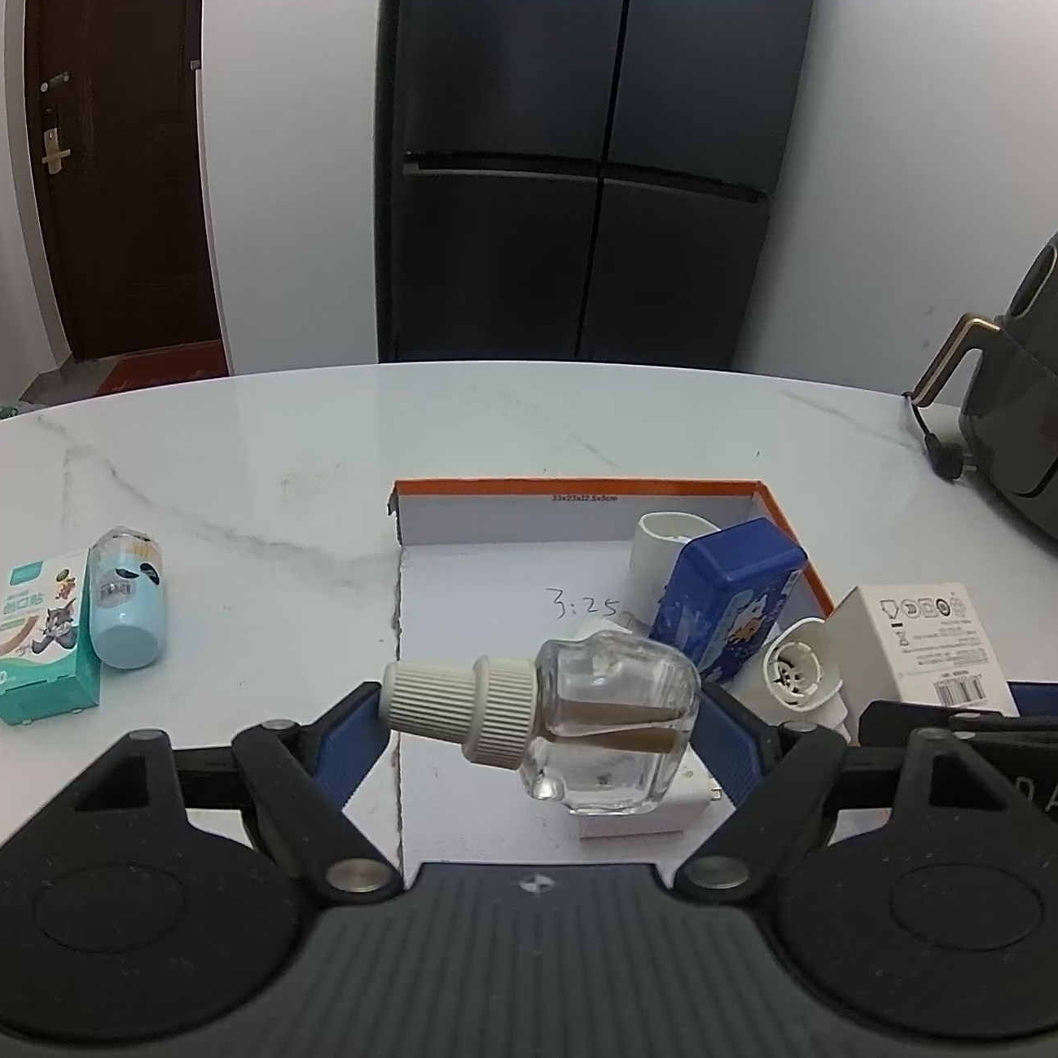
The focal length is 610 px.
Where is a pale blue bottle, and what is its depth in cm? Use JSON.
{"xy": [129, 598], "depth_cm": 26.4}
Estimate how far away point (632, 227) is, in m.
1.151
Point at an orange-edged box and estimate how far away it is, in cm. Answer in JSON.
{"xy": [585, 485], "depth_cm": 35.3}
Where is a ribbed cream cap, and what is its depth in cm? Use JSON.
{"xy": [461, 704], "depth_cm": 12.7}
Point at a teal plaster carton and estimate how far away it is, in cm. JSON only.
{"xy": [42, 642], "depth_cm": 24.6}
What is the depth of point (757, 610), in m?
0.273
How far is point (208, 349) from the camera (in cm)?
192.0
